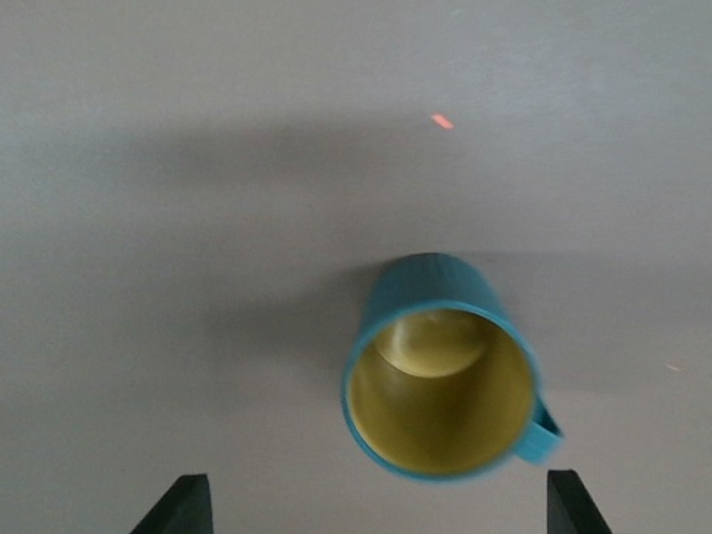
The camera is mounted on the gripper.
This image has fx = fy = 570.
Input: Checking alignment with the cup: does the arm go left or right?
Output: right
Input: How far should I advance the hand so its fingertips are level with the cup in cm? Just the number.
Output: 16.7
